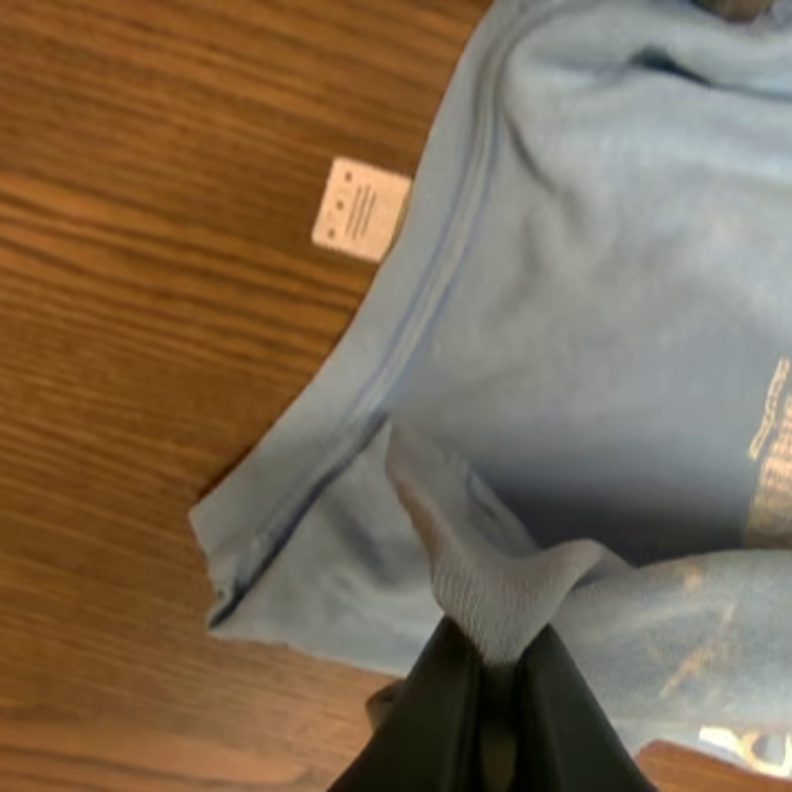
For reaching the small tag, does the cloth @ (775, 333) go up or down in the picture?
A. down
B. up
B
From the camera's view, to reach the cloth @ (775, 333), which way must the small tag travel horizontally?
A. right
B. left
A
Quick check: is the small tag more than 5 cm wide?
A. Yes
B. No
B
